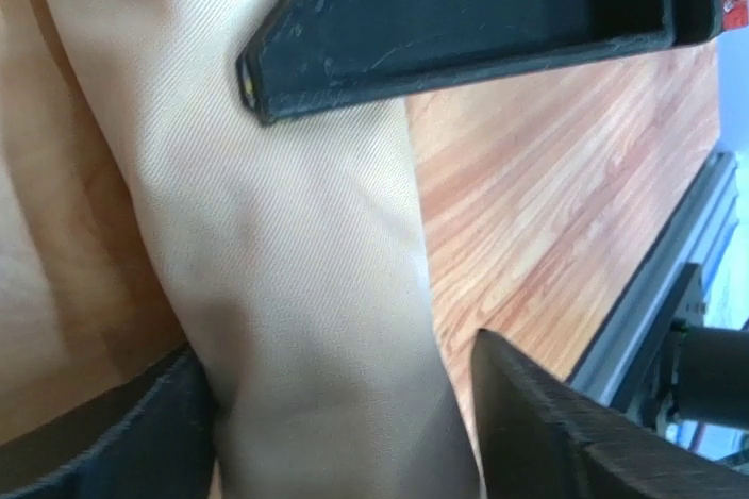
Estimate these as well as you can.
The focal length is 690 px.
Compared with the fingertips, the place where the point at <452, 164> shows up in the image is higher.
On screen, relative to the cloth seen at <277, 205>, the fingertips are lower.
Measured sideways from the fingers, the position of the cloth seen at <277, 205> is 12 mm to the left.
